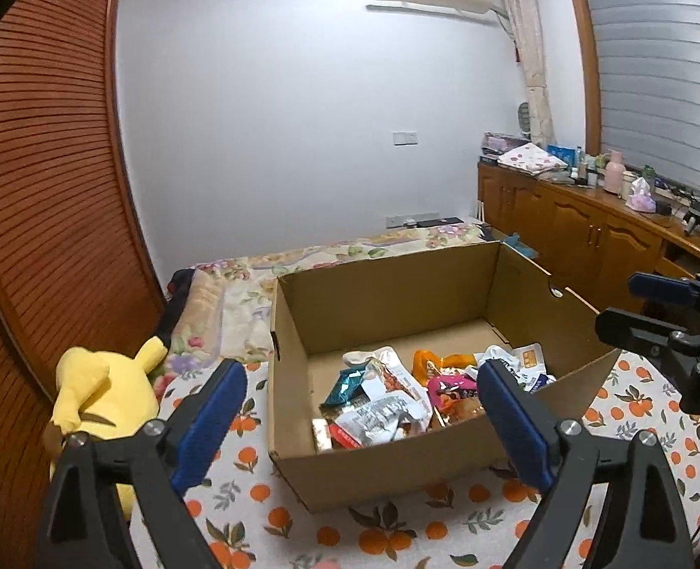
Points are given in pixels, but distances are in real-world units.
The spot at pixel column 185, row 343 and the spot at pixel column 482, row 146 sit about 2.27 m from each other.
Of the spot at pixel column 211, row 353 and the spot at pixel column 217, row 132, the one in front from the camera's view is the spot at pixel column 211, row 353.
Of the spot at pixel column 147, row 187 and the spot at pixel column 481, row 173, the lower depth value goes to the spot at pixel column 147, row 187.
